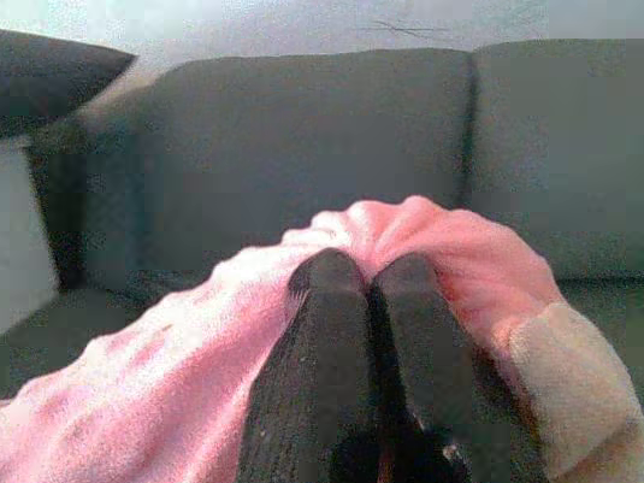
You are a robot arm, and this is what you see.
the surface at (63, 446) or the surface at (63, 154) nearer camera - the surface at (63, 446)
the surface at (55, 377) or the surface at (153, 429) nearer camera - the surface at (153, 429)
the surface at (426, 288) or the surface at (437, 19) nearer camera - the surface at (426, 288)
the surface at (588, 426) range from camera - 70 millimetres
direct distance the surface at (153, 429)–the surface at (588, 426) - 73 millimetres
